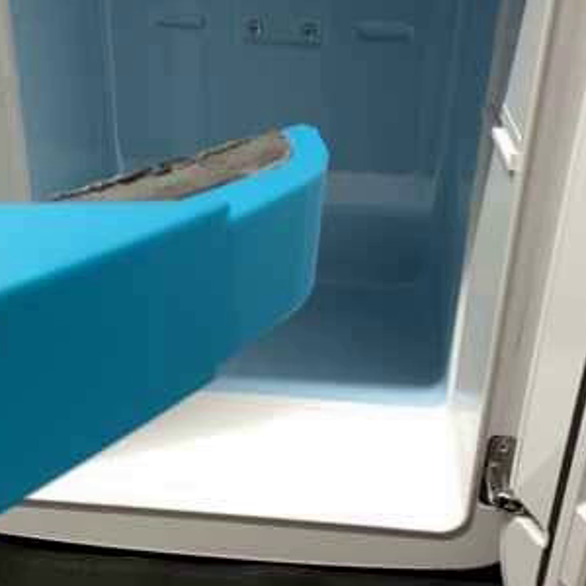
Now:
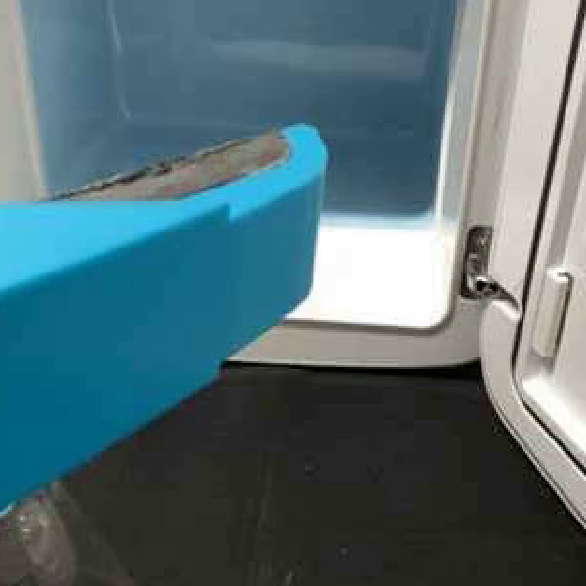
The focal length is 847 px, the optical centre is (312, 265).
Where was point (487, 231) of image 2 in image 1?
[510, 441]
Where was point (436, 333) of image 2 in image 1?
[452, 537]
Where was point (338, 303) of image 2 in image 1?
[350, 500]
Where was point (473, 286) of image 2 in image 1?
[494, 499]
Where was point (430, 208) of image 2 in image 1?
[442, 380]
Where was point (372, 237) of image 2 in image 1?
[381, 414]
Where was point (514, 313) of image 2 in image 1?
[540, 537]
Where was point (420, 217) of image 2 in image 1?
[430, 390]
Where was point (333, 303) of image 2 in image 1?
[344, 500]
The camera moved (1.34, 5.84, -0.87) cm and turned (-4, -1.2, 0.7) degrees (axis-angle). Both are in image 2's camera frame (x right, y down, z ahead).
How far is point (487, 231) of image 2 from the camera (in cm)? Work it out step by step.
Match in image 1: (510, 441)
Lens distortion: small
Corrected for the turn = (510, 441) rotated by (4, 1.2, -0.7) degrees = (528, 378)
Disparity in y = 378 − 231 = 147 px
Pixels from centre = 378 − 265 = 113 px
Depth = (focal length × move down − pixels from centre × move ahead) / disparity = (847 × 5.84 − 113 × (-0.87)) / 147 = (4946.48 − (-98.31)) / 147 = 5044.79 / 147 = 34.3 cm
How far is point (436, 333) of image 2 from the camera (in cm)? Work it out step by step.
Match in image 1: (452, 537)
Lens distortion: small
Corrected for the turn = (452, 537) rotated by (4, 1.2, -0.7) degrees = (470, 472)
Disparity in y = 472 − 333 = 139 px
Pixels from centre = 472 − 265 = 207 px
Depth = (focal length × move down − pixels from centre × move ahead) / disparity = (847 × 5.84 − 207 × (-0.87)) / 139 = (4946.48 − (-180.09)) / 139 = 5126.57 / 139 = 36.9 cm
